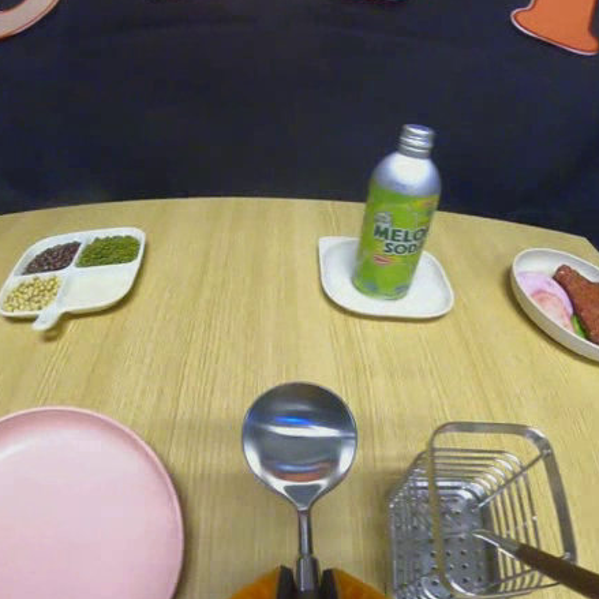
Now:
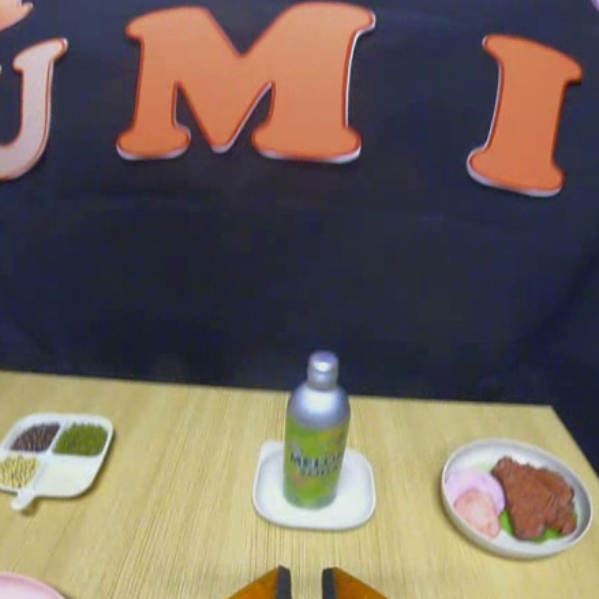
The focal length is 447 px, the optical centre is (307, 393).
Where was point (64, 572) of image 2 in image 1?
[109, 394]
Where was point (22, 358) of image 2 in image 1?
[23, 206]
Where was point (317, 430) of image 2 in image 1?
[410, 197]
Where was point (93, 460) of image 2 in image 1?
[127, 267]
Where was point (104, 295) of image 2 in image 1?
[118, 125]
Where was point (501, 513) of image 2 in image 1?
[572, 317]
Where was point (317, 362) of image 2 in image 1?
[411, 129]
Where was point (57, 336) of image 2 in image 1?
[60, 179]
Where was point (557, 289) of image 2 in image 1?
[592, 134]
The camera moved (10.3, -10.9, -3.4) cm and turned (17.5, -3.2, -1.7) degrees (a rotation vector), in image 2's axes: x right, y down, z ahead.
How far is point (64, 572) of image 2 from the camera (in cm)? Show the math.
Same point in image 1: (109, 394)
Lens distortion: too large to triangulate
Estimated depth ~ 37.8 cm
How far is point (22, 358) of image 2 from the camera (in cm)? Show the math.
Same point in image 1: (23, 206)
Lens distortion: too large to triangulate
Estimated depth ~ 82.7 cm
